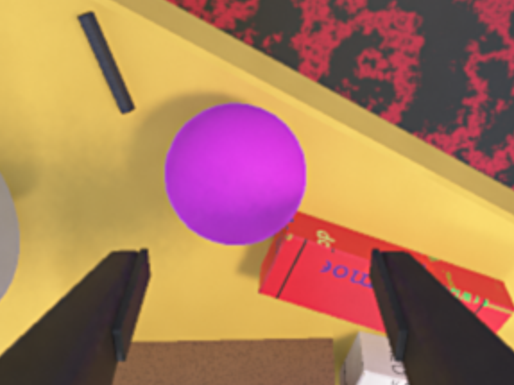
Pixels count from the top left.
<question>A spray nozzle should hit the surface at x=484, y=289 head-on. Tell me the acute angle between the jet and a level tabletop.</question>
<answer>Around 1 deg.</answer>
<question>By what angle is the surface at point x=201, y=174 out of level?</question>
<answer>Around 35 deg.</answer>
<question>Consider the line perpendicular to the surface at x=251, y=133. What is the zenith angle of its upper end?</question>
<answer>Around 65 deg.</answer>
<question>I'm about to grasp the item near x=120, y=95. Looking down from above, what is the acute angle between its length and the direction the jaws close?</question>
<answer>Around 73 deg.</answer>
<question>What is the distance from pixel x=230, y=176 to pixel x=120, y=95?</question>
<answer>Around 2 inches.</answer>
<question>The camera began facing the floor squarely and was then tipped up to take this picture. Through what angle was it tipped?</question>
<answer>Around 32 deg.</answer>
